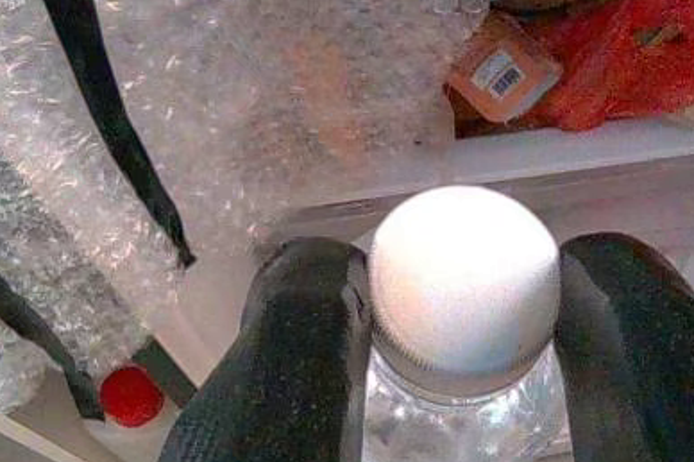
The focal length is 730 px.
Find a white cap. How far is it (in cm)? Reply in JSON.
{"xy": [462, 258], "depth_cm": 9.4}
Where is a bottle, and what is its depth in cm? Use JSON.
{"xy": [465, 387], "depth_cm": 9.4}
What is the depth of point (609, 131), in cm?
47.4
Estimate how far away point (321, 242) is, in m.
0.095
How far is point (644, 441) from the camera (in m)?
0.064
